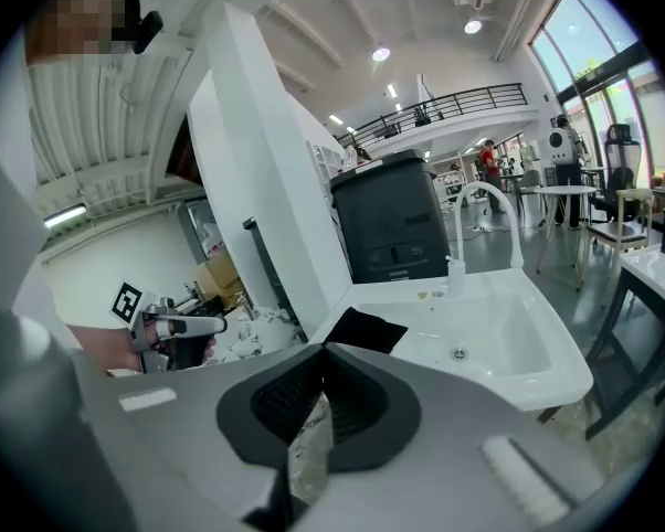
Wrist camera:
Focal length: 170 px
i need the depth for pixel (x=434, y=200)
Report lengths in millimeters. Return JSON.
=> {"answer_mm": 728}
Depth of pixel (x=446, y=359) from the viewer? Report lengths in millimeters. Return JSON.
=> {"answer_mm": 444}
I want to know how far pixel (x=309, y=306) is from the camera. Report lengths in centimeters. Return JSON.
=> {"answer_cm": 72.0}
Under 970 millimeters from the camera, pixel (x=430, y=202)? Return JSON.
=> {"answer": true}
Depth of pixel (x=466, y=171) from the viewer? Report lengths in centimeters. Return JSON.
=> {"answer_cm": 374.8}
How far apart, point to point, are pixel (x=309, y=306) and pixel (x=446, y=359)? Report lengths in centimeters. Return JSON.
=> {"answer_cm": 55.7}
